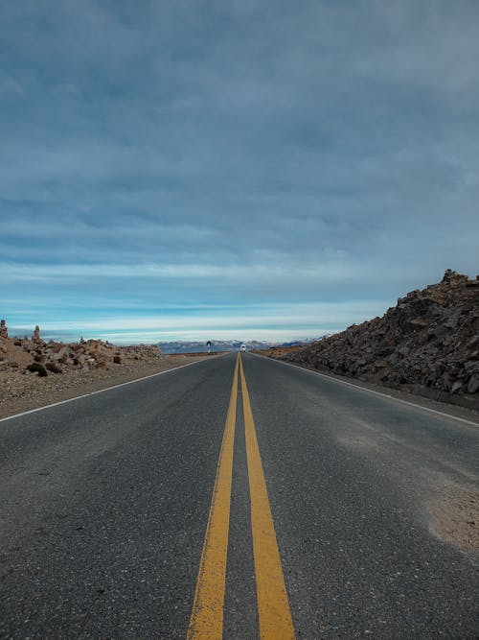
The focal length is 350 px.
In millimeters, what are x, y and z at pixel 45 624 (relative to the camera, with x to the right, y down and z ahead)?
(-1027, 1607, 1845)

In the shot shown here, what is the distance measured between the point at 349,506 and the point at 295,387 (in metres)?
9.15

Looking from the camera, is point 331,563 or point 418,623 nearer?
point 418,623

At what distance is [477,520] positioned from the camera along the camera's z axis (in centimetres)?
299

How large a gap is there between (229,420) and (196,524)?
3882 mm

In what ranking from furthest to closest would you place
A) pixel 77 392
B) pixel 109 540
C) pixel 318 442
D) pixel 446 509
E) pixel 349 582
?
pixel 77 392 > pixel 318 442 > pixel 446 509 > pixel 109 540 > pixel 349 582

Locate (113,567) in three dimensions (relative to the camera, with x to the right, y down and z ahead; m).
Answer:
(-0.83, 1.63, 2.30)

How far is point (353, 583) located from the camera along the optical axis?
7.07ft

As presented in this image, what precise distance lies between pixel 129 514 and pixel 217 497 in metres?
0.81

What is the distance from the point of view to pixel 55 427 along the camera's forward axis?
20.7 feet

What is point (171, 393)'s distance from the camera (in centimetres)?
1038

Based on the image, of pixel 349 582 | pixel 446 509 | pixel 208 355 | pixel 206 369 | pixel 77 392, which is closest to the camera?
pixel 349 582

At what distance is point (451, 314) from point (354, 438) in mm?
12752

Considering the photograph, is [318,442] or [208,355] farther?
[208,355]

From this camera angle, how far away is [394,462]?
4488 mm

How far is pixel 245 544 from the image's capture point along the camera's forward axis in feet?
8.41

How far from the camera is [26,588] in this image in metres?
2.11

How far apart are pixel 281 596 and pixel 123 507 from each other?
1743 mm

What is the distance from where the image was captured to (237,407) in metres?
8.19

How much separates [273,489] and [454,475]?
224 cm

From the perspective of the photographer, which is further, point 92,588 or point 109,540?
point 109,540

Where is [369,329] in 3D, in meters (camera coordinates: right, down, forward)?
(8.49, 0.63, 22.78)

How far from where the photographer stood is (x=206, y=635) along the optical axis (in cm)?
174
